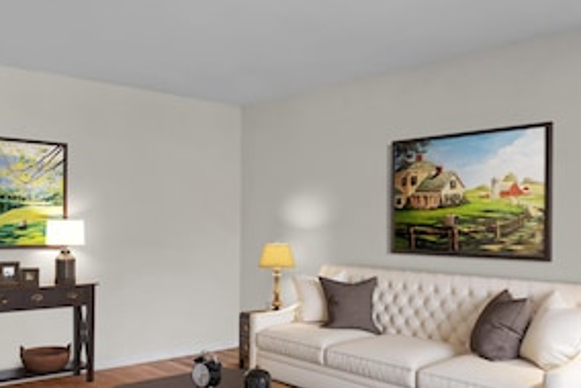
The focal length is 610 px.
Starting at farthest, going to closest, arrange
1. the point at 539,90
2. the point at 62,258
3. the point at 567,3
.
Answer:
the point at 62,258, the point at 539,90, the point at 567,3

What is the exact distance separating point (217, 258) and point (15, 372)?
7.22 feet

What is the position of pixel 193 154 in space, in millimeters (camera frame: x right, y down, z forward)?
(-982, -391, 6088)

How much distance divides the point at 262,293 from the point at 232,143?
5.22ft

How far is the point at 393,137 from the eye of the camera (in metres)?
5.09

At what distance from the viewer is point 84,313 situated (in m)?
5.00

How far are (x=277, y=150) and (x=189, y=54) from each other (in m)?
1.76

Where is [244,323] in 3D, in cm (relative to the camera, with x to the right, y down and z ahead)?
(-38, 105, 486)

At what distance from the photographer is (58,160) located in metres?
5.10

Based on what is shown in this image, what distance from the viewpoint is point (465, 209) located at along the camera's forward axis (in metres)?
4.56

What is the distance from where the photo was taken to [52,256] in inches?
201

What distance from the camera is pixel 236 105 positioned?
644cm

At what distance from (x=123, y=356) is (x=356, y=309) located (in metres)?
2.25

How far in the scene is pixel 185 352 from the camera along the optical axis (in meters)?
5.88

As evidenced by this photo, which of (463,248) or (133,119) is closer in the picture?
(463,248)

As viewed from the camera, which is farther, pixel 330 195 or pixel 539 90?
pixel 330 195

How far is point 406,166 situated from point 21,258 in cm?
322

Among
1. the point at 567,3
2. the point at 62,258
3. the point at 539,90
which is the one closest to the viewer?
the point at 567,3

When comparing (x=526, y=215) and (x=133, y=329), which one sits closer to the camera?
(x=526, y=215)

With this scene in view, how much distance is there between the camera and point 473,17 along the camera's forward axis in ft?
12.5

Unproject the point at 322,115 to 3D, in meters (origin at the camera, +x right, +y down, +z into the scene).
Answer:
(0.28, -0.72, 5.70)

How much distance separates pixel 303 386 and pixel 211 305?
6.54 ft

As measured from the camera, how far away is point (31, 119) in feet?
16.3
